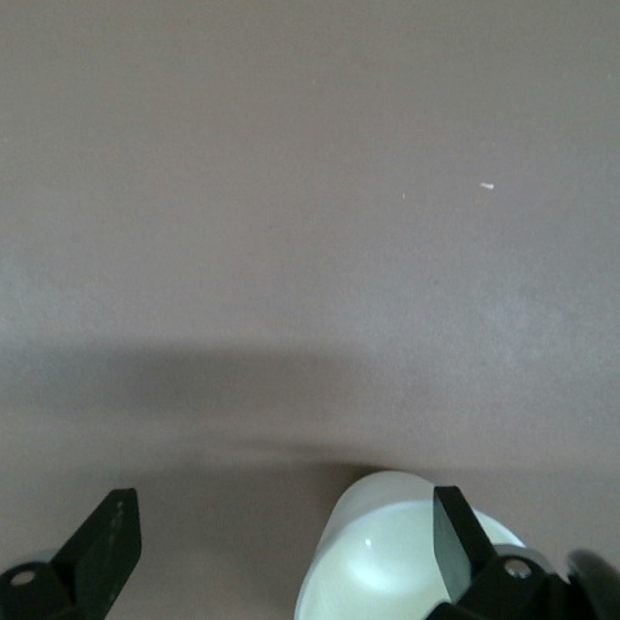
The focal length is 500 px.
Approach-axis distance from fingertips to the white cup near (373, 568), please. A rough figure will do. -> approx. 5 centimeters
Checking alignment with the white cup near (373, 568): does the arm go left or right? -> right
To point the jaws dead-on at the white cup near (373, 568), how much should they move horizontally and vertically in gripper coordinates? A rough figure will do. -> 4 centimeters right, 6 centimeters down
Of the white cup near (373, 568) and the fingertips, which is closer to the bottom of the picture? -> the white cup near (373, 568)
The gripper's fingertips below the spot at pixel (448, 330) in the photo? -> yes
